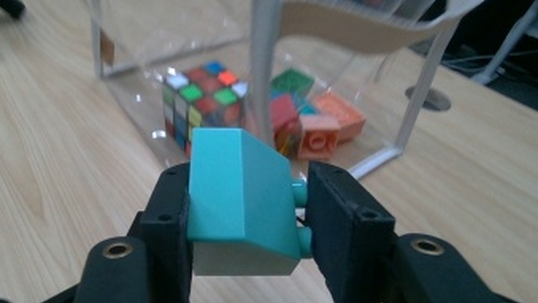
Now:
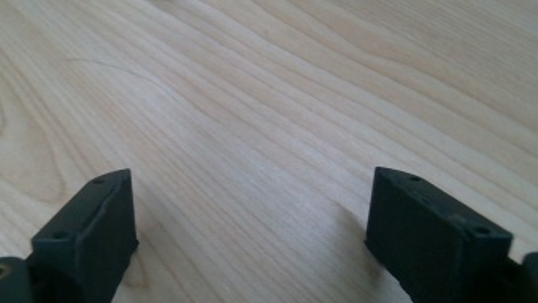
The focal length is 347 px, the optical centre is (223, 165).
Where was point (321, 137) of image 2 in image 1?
out of view
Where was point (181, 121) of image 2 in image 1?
out of view
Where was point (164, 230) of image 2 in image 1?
out of view
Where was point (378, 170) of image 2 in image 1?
on the gripper
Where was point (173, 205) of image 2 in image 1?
out of view
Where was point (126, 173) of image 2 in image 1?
on the gripper
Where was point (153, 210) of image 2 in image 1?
out of view
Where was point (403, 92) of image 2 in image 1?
out of view
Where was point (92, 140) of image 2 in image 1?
out of view
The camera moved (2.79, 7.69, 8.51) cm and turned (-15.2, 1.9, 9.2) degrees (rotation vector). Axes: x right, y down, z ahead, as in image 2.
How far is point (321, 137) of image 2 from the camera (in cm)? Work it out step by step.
Match in image 1: out of view, so can't triangulate
Estimated depth: about 12.2 cm
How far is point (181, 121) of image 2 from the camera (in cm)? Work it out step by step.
Match in image 1: out of view, so can't triangulate
Estimated depth: about 12.4 cm
